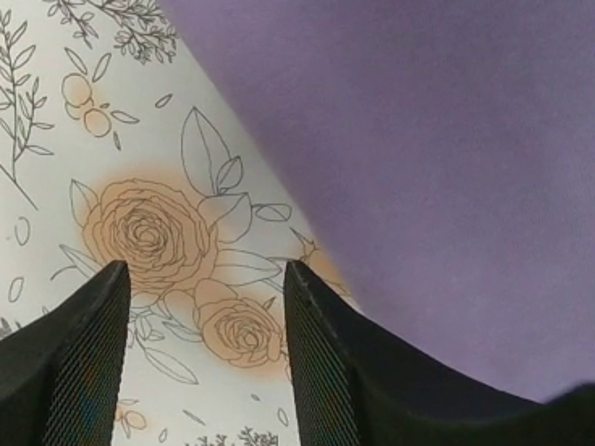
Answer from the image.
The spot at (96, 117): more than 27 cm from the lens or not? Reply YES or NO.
NO.
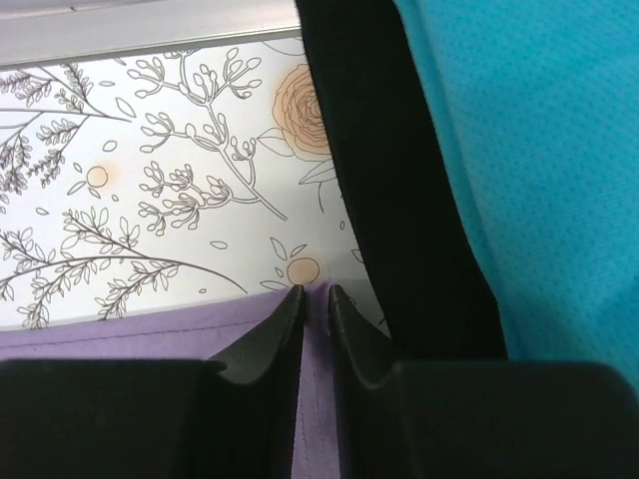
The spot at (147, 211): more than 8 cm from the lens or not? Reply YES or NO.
YES.
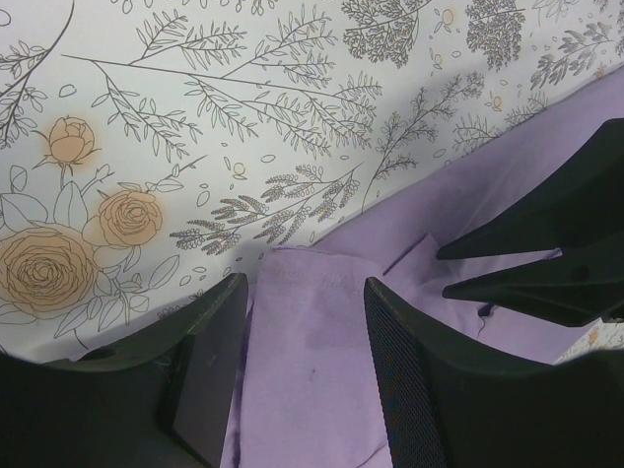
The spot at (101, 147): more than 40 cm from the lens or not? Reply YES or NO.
NO.
